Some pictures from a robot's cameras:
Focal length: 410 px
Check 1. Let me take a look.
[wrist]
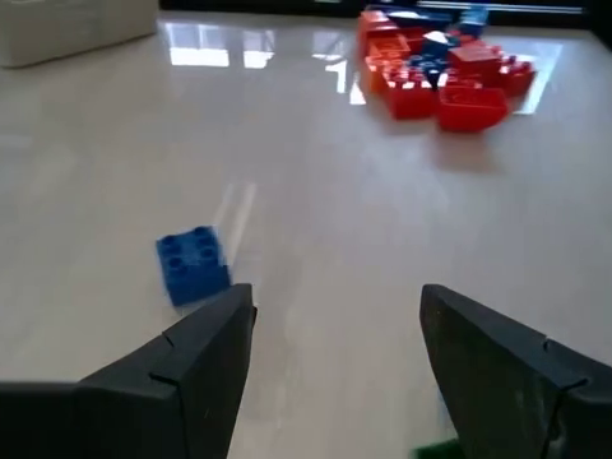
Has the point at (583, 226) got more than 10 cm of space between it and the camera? Yes
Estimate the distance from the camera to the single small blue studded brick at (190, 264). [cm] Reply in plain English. The single small blue studded brick at (190, 264) sits 20.2 cm from the camera.
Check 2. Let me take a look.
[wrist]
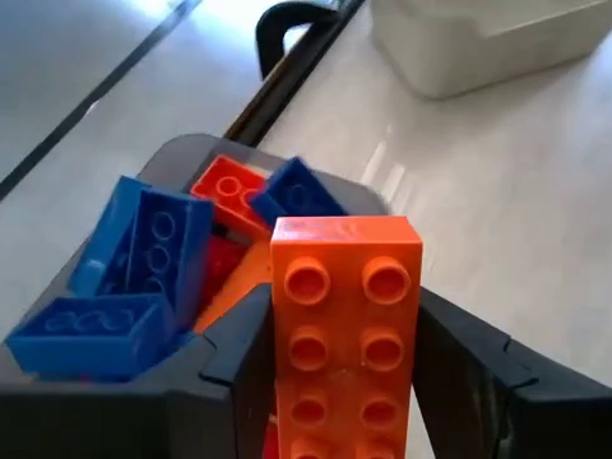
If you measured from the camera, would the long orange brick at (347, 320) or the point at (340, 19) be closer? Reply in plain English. Between the long orange brick at (347, 320) and the point at (340, 19), the one closer to the camera is the long orange brick at (347, 320).
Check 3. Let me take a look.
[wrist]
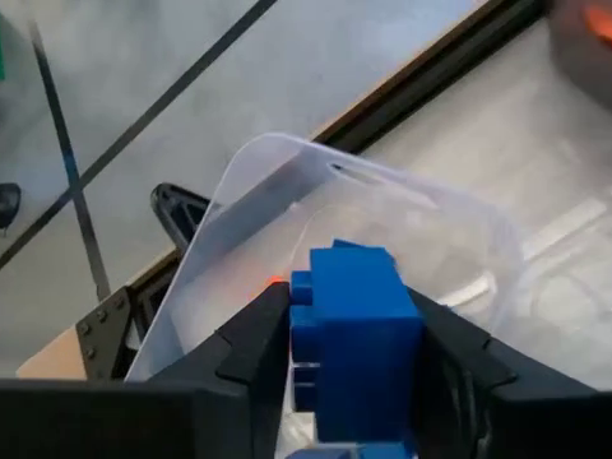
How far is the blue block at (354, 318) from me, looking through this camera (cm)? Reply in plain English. The camera sees the blue block at (354, 318) at a depth of 7.9 cm.
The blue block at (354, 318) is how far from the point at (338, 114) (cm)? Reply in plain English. The straight-line distance between the point at (338, 114) and the blue block at (354, 318) is 20.1 cm.
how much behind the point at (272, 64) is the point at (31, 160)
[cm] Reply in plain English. The depth offset of the point at (31, 160) relative to the point at (272, 64) is 54.0 cm.
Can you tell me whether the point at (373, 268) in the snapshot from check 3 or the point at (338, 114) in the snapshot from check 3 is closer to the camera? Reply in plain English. Of the two, the point at (373, 268) in the snapshot from check 3 and the point at (338, 114) in the snapshot from check 3, the one nearest the camera is the point at (373, 268) in the snapshot from check 3.
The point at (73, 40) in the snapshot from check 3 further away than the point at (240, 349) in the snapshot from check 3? Yes
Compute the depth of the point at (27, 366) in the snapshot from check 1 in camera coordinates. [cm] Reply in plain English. In camera coordinates, the point at (27, 366) in the snapshot from check 1 has a depth of 18.2 cm.
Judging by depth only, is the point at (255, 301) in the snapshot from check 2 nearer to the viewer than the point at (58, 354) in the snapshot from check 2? Yes
